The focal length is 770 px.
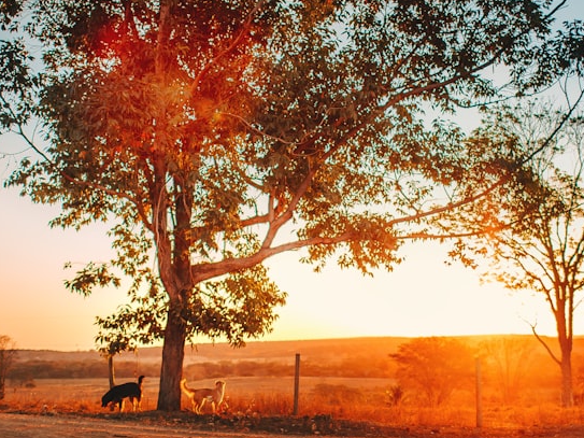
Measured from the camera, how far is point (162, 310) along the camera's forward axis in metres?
21.5

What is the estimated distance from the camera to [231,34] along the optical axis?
807 inches

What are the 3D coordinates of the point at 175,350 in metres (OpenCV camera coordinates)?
(-3.18, 3.59, 21.55)

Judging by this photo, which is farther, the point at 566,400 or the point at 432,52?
the point at 566,400

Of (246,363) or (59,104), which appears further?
(246,363)

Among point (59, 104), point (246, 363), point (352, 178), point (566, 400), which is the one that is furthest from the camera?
point (246, 363)

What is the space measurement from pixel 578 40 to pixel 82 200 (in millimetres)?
14295

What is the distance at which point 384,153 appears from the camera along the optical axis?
21.5 meters

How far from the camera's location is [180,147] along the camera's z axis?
62.0 feet

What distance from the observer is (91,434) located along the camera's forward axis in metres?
14.1

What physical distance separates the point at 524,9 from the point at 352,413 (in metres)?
12.4

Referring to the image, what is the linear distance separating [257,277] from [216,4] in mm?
7542

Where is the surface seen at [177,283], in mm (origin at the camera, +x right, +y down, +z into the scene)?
(-3089, 1739, 21212)

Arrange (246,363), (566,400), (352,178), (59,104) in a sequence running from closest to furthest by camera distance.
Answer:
(59,104), (352,178), (566,400), (246,363)

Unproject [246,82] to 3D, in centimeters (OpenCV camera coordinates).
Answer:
(-117, -356, 2002)

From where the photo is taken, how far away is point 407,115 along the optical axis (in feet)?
69.2

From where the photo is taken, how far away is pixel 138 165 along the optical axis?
20.0m

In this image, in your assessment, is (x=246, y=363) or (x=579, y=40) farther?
(x=246, y=363)

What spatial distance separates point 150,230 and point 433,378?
19.9 metres

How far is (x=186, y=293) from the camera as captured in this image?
21.1 meters

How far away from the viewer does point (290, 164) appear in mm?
20546

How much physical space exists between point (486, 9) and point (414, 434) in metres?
11.3

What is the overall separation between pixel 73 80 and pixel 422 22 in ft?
30.3
